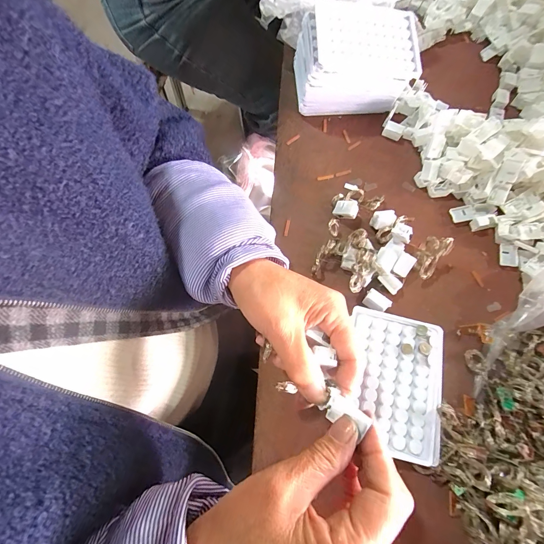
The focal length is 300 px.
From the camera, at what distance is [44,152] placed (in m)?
0.167

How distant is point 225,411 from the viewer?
527 millimetres

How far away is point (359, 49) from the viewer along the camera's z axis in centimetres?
35.8

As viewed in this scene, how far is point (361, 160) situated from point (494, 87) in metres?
0.268

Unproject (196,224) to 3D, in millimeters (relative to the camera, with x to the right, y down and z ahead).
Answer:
(-67, -42, 262)

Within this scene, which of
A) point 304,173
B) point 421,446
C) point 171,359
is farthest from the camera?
point 304,173

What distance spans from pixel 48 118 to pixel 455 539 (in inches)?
18.50

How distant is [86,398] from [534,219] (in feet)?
1.669

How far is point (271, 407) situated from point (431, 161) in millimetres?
357

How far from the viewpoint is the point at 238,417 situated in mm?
520

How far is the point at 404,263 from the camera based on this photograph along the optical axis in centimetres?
33.9

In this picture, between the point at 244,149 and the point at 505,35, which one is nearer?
the point at 505,35

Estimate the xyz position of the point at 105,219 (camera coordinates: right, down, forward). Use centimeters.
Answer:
(-11.4, -3.6, 20.2)

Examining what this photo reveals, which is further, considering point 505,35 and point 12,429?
point 505,35

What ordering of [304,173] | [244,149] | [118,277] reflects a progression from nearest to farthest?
1. [118,277]
2. [304,173]
3. [244,149]

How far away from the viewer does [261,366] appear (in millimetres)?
325

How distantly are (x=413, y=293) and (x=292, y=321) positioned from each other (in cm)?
20.3

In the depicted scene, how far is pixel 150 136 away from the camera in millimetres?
289

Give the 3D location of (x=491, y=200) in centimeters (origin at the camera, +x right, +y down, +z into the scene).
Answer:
(28.0, -9.2, 37.7)

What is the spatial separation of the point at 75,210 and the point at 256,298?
5.22 inches

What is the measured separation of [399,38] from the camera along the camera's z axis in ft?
1.218

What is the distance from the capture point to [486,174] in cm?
38.3

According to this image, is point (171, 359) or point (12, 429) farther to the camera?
point (171, 359)
